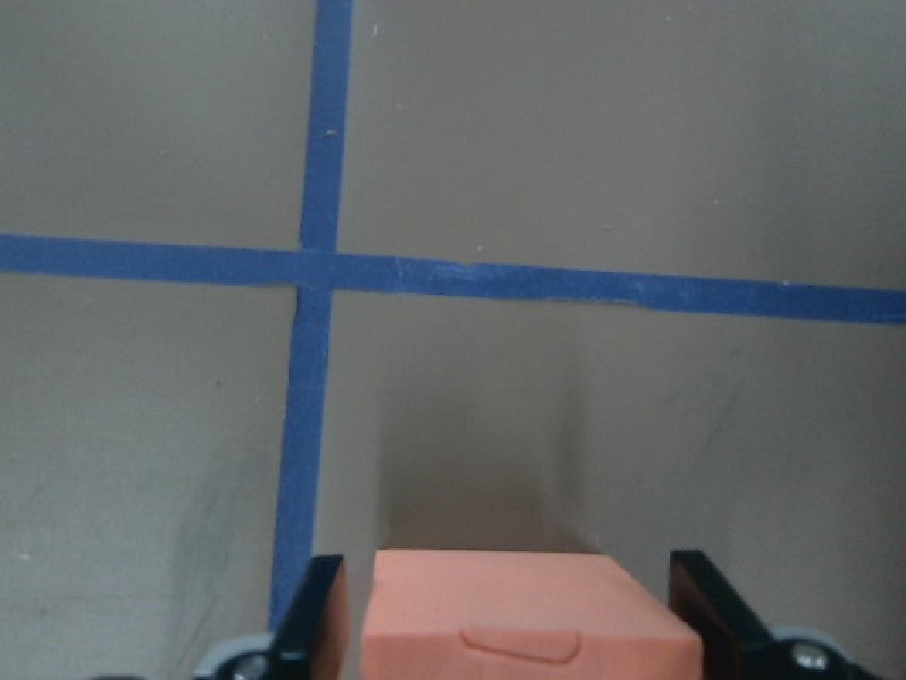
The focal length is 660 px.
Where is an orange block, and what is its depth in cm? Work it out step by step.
Location: (455, 615)
Edges: (367, 614), (673, 614)
Apparent size = 673 − 367 = 306 px
Real size ≈ 5.9 cm
Depth = focal length × real size ÷ apparent size = 660 × 5.9 ÷ 306 = 12.7 cm
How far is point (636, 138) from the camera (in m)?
0.182
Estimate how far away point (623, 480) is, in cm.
17.7
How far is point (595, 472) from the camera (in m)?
0.177
